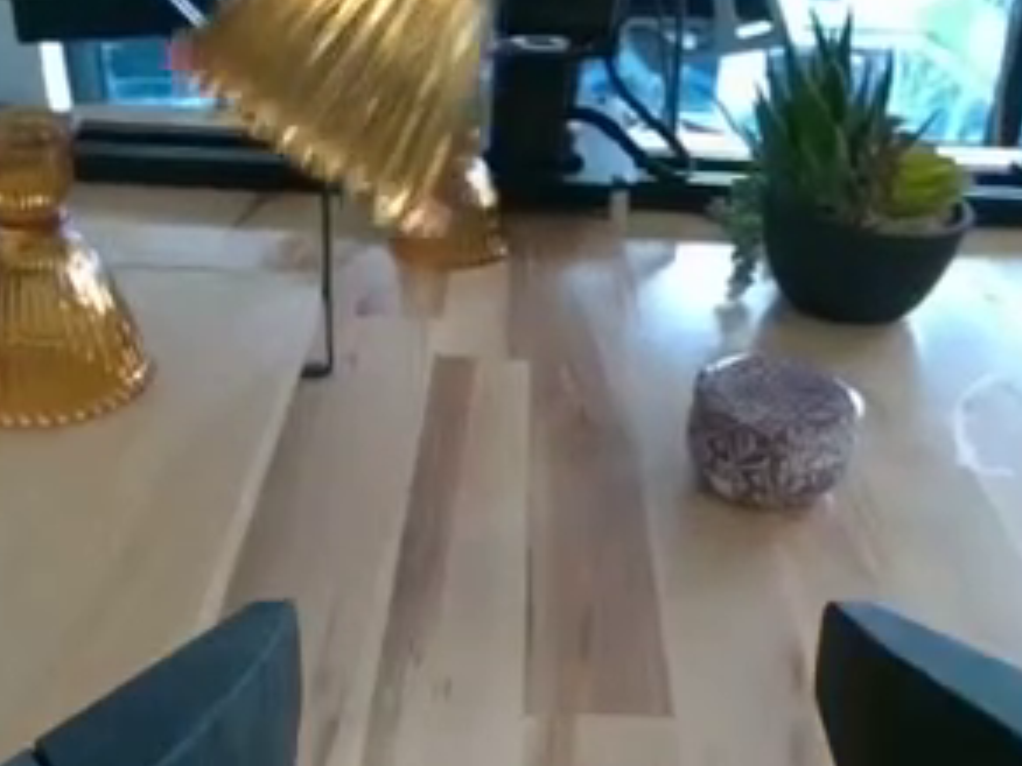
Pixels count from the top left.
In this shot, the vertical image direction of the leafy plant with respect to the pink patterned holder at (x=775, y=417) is up.
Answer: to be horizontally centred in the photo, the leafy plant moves left.
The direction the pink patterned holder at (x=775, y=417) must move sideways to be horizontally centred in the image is left.
